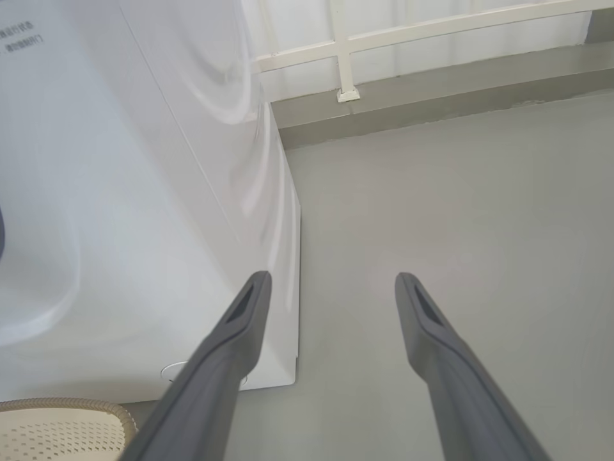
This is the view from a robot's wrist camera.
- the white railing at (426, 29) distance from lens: 811 millimeters
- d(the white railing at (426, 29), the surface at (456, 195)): 499 millimeters
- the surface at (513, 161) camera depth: 685 millimeters
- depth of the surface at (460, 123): 847 millimeters
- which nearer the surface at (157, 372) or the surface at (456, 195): the surface at (157, 372)
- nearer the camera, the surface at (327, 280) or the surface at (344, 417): the surface at (344, 417)
